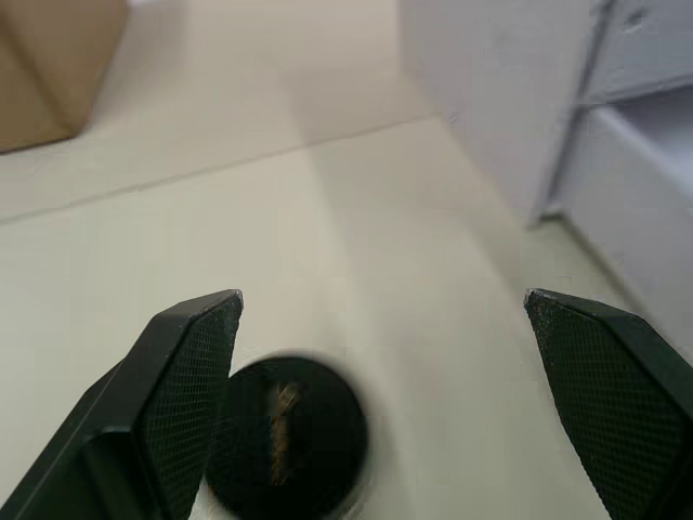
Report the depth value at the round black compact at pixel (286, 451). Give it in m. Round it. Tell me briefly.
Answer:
0.12 m or so.
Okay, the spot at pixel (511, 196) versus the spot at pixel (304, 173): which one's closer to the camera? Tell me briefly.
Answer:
The spot at pixel (511, 196) is the nearer one.
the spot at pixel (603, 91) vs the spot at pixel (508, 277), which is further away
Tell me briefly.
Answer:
The spot at pixel (508, 277) is further away.
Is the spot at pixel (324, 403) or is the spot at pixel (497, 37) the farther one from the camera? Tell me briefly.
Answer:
The farther one is the spot at pixel (497, 37).
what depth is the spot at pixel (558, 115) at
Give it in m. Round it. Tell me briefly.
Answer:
0.15 m.
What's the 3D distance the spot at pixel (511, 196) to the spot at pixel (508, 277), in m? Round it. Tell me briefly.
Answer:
Roughly 0.04 m.
